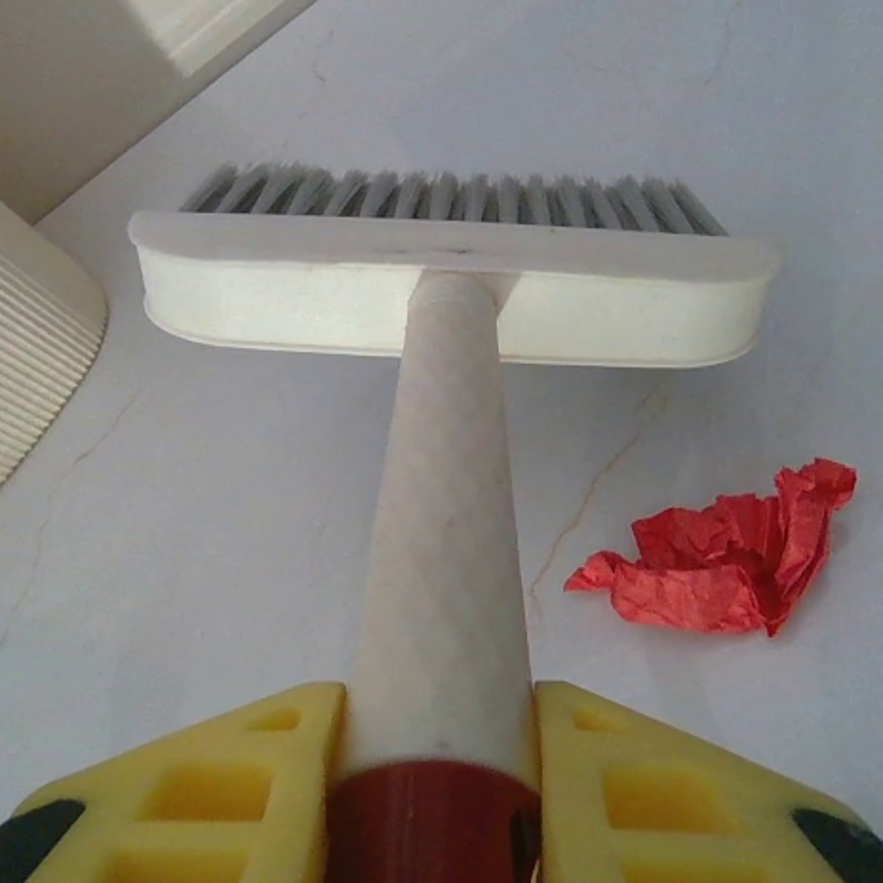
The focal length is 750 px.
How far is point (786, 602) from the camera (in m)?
0.198
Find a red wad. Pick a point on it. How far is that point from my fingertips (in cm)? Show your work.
Where the fingertips would meet: at (435, 724), depth ≈ 9.4 cm
Red wad: at (724, 562), depth ≈ 20.0 cm
Ahead = object depth - fingertip depth = 20.0 - 9.4 = 10.6 cm
Right of the fingertips ≈ 7.9 cm
Down from the fingertips ≈ -0.5 cm
Total distance = √(ahead² + right² + down²) = √(10.6² + 7.9² + (-0.5)²) = 13.2 cm
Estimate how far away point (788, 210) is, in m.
0.265
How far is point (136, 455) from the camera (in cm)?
36.5
